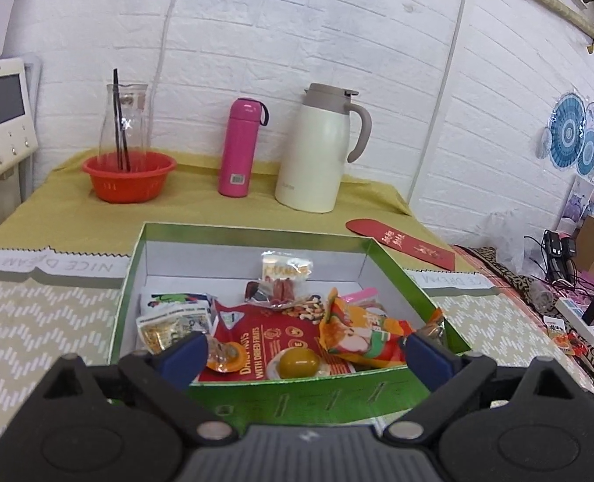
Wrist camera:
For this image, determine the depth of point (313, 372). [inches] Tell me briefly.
Looking through the camera, point (313, 372) is about 8.2 in away.
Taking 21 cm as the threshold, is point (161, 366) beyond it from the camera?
No
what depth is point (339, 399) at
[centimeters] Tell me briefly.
Point (339, 399) has a depth from the camera of 20.9 cm.
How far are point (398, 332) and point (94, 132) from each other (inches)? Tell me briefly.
The straight-line distance between point (398, 332) and point (94, 132) is 27.7 in.
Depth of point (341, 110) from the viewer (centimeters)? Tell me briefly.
Along the camera's viewing axis, point (341, 110) is 60.2 cm out.
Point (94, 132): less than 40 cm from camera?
No
